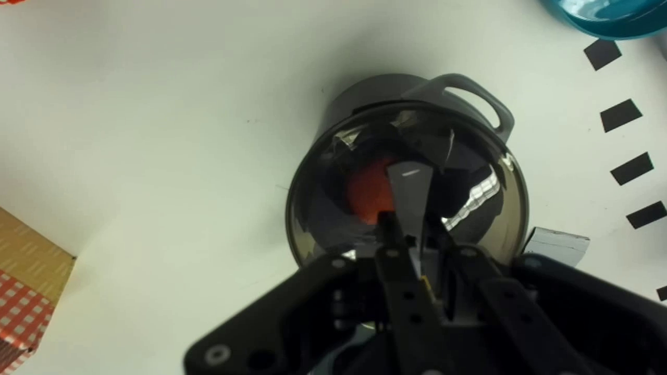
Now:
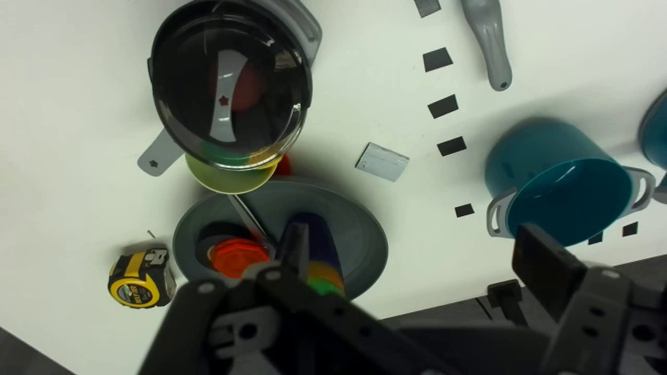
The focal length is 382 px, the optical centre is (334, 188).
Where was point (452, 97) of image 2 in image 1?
[644, 155]
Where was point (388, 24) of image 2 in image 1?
[554, 88]
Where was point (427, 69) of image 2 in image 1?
[607, 128]
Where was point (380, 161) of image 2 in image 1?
[551, 248]
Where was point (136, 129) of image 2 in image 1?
[262, 255]
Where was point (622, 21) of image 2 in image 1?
out of view
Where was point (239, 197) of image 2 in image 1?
hidden
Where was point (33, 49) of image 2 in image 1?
[158, 193]
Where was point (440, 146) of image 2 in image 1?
[630, 217]
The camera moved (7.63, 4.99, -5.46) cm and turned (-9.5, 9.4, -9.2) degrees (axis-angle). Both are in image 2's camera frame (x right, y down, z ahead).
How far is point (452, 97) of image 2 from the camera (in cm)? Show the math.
Same point in image 1: (644, 155)
Lens distortion: small
Corrected for the turn = (644, 155) rotated by (9.5, -9.4, 9.2) degrees = (562, 138)
Disparity in x = 562 - 452 = 110 px
Pixels from centre = 562 - 334 = 228 px
Depth = (focal length * move right - pixels from centre * move ahead) / disparity = (382 * 7.63 - 228 * (-5.46)) / 110 = (2914.66 - (-1244.88)) / 110 = 4159.54 / 110 = 37.8 cm
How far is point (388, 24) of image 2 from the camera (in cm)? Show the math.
Same point in image 1: (554, 88)
Lens distortion: small
Corrected for the turn = (554, 88) rotated by (9.5, -9.4, 9.2) degrees = (503, 59)
Disparity in x = 503 - 388 = 115 px
Pixels from centre = 503 - 334 = 169 px
Depth = (focal length * move right - pixels from centre * move ahead) / disparity = (382 * 7.63 - 169 * (-5.46)) / 115 = (2914.66 - (-922.74)) / 115 = 3837.4 / 115 = 33.4 cm
